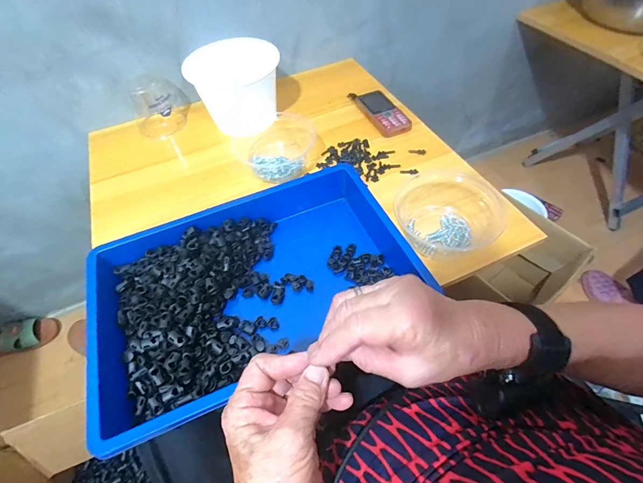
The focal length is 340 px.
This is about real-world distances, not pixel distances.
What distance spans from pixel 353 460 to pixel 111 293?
13.34 inches

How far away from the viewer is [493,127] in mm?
1256

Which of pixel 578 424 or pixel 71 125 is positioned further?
pixel 71 125

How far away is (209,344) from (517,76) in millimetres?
1261

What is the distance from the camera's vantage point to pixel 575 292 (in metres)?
1.02

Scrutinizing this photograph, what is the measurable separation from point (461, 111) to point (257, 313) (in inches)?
40.13

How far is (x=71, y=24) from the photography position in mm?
564

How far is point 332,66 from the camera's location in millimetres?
782

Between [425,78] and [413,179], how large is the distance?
1.929 feet

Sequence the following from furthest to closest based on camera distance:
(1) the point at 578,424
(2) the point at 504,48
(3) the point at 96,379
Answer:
(2) the point at 504,48 → (3) the point at 96,379 → (1) the point at 578,424

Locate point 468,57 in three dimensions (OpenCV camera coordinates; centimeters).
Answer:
(42.2, -52.6, 97.3)

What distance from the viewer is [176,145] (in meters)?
0.69

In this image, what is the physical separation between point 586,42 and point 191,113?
93.0 cm

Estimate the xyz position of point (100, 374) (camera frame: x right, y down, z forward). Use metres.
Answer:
(-0.226, 0.136, 0.346)

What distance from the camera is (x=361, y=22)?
760mm

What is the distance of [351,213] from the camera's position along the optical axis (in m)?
0.51

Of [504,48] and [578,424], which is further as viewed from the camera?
[504,48]

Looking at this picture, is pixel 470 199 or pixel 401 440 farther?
pixel 470 199

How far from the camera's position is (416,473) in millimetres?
260

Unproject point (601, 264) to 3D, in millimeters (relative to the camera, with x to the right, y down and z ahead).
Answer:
(891, 73, 1080)

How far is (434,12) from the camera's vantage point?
0.82 meters

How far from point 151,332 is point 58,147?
1.757 ft

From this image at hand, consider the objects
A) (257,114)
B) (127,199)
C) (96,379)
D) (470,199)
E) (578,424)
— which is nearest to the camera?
(578,424)
